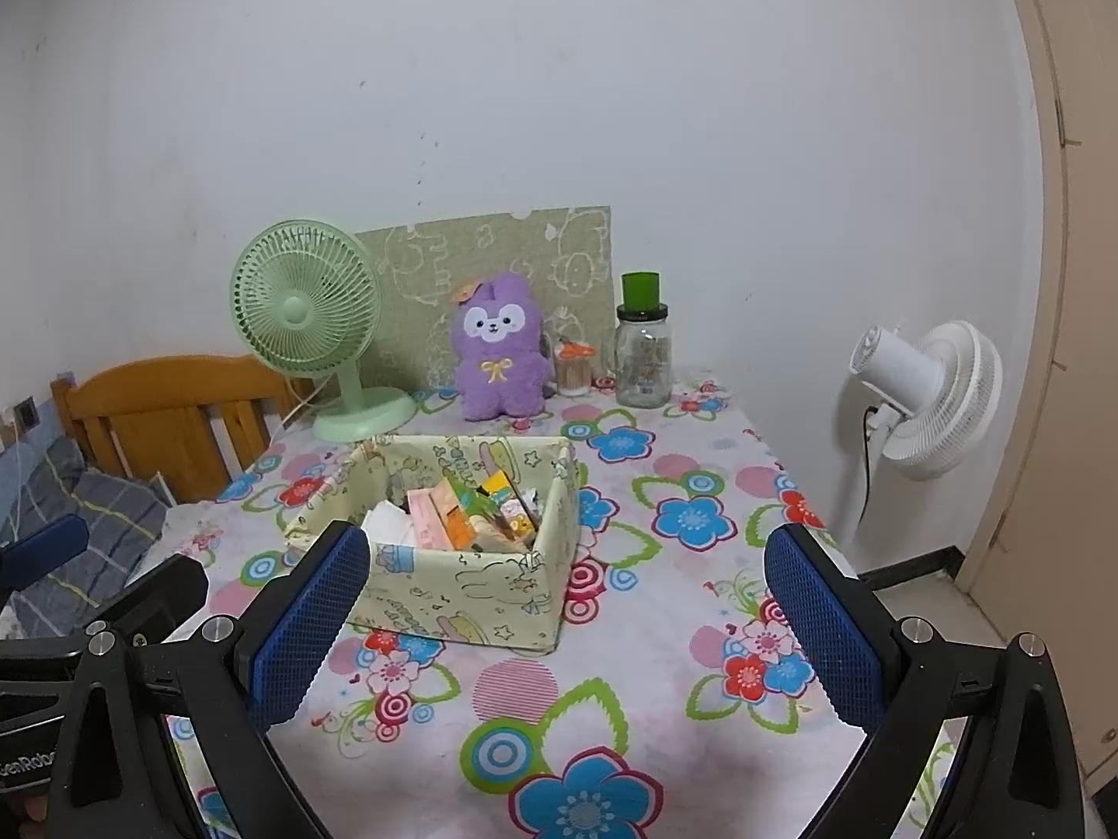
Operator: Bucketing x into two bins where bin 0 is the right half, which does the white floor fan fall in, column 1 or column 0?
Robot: column 0
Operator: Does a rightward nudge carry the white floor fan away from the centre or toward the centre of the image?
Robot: away from the centre
